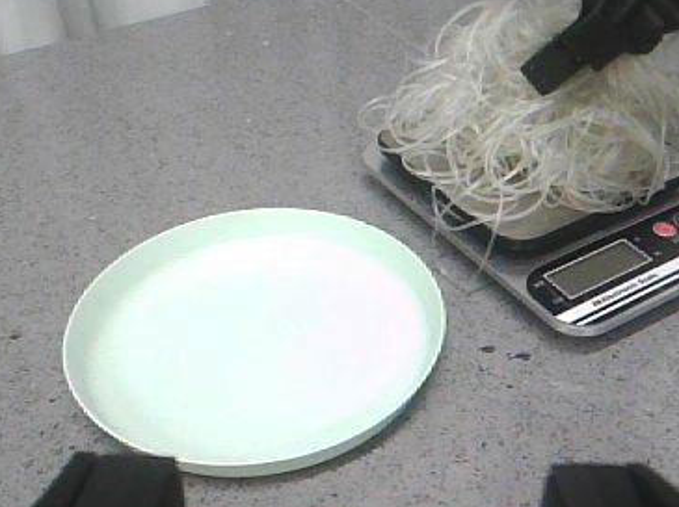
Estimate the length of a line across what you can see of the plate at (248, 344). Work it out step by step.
True span ≈ 17.8 cm
Opposite edges: (64, 342), (441, 342)
Span in the image = 441 − 64 = 377 px
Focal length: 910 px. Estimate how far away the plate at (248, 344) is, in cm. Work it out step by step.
Distance = focal length × true span ÷ span in the image = 910 × 17.8 ÷ 377 = 43.0 cm
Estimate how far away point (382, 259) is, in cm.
48.3
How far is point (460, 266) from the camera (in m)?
0.496
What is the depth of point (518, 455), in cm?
39.7
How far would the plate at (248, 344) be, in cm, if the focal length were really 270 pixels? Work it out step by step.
Distance = focal length × true span ÷ span in the image = 270 × 17.8 ÷ 377 = 12.7 cm
